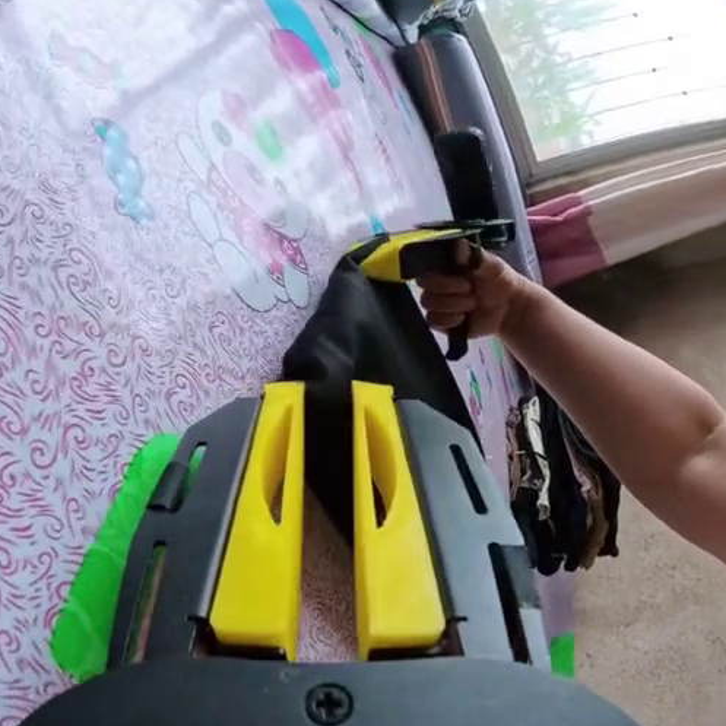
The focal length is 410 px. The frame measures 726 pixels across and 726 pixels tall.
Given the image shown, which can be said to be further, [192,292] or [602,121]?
[602,121]

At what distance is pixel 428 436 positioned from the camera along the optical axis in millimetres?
102

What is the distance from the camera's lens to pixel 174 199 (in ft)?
0.549

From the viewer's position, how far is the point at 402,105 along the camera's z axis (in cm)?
91.1

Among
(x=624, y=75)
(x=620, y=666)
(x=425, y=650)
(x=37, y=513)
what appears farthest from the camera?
(x=624, y=75)

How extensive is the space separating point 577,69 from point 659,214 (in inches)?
42.13

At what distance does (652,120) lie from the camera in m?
1.694

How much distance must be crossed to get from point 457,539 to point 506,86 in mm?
1994

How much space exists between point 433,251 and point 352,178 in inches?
6.74

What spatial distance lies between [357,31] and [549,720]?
108.1cm

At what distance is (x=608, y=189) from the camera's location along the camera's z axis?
154.6 centimetres

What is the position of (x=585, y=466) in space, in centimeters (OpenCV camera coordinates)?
(48.4, 21.8, 80.5)

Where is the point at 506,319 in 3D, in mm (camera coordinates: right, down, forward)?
(134, -42, 372)

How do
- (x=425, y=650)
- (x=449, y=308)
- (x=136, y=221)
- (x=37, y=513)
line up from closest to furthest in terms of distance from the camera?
1. (x=425, y=650)
2. (x=37, y=513)
3. (x=136, y=221)
4. (x=449, y=308)

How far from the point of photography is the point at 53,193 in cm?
11.1

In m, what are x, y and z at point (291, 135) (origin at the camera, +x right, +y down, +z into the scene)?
(-0.056, -0.183, 0.301)

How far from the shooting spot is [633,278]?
73.20 inches

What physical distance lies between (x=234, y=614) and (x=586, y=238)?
1.899 metres

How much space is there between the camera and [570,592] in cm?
100.7

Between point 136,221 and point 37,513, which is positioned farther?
point 136,221

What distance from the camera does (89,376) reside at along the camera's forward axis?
112mm

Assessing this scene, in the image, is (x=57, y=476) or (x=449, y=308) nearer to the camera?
(x=57, y=476)

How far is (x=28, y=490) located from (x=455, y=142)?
359mm
